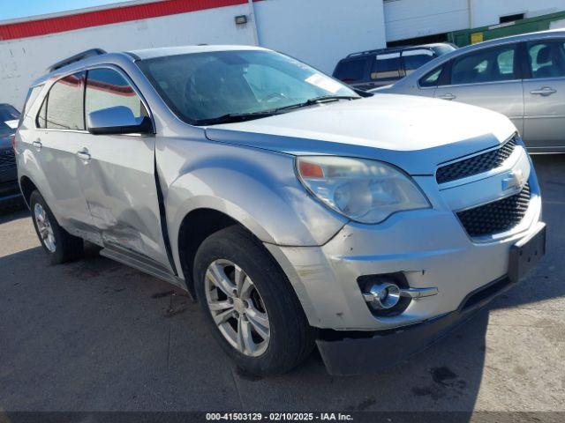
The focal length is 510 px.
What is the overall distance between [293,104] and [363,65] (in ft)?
25.4

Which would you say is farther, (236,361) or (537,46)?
(537,46)

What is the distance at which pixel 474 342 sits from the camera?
2.76 meters

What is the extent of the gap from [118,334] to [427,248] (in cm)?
225

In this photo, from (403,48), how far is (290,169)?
892 cm

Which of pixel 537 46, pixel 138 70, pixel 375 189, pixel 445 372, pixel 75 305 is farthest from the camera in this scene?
pixel 537 46

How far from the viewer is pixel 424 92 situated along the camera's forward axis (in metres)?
6.70

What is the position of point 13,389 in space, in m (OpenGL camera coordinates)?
(-1.55, -1.03, -2.92)

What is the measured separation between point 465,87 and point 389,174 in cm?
481

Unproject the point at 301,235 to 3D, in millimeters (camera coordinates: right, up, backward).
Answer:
(80, -103, -2141)

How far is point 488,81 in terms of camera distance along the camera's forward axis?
625 cm

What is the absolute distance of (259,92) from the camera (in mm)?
3354

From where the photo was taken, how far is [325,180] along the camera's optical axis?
2168 millimetres

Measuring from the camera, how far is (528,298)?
10.3 feet

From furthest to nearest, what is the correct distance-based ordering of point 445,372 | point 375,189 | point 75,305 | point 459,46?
point 459,46
point 75,305
point 445,372
point 375,189

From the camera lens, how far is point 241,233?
2445mm

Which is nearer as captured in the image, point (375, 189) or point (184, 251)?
point (375, 189)

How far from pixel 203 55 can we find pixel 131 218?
127 centimetres

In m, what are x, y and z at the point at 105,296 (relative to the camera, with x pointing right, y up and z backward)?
(-1.43, -0.69, -4.07)

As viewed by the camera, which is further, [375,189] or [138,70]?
[138,70]

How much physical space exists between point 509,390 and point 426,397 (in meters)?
0.38

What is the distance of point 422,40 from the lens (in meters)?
21.1

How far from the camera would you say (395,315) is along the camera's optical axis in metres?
2.17
